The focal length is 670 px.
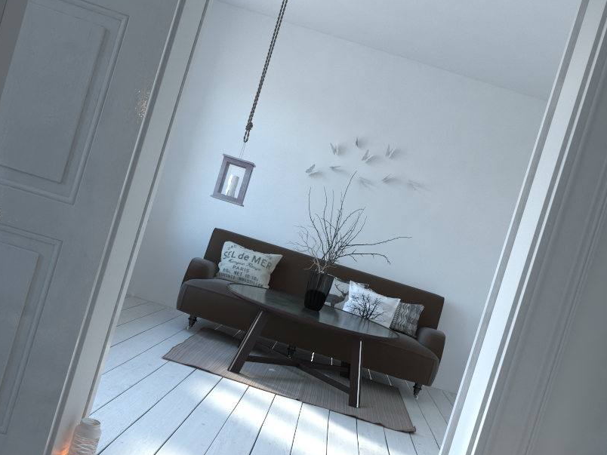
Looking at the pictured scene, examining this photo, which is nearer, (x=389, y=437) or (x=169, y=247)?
(x=389, y=437)

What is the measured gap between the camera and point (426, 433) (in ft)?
13.9

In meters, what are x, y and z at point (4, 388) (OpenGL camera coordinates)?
(-0.92, -0.50, -2.09)

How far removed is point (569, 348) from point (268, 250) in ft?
13.1

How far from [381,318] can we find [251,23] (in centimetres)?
293

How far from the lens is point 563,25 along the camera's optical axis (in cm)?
438

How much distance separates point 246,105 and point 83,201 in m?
4.24

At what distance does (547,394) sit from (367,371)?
153 inches

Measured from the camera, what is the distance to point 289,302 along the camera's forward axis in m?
4.86

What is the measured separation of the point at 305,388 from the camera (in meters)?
4.52

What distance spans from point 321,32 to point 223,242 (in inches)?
83.4

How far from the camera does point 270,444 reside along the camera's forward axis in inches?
124

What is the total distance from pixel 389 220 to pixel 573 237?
4.05m

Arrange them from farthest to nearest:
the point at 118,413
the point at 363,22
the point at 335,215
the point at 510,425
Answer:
the point at 335,215 → the point at 363,22 → the point at 118,413 → the point at 510,425

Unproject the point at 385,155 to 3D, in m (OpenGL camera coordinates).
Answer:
(0.74, 0.66, -6.08)

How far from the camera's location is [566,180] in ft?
6.82

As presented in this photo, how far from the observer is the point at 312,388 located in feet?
14.9

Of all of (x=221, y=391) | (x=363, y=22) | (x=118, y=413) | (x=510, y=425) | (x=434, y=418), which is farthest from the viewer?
(x=363, y=22)

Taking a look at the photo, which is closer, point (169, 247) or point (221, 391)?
point (221, 391)

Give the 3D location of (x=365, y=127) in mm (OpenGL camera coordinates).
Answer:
(564, 916, -6145)

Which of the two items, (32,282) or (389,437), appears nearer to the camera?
(32,282)

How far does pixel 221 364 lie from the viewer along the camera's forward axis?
14.7 feet

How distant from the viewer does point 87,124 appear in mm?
2101
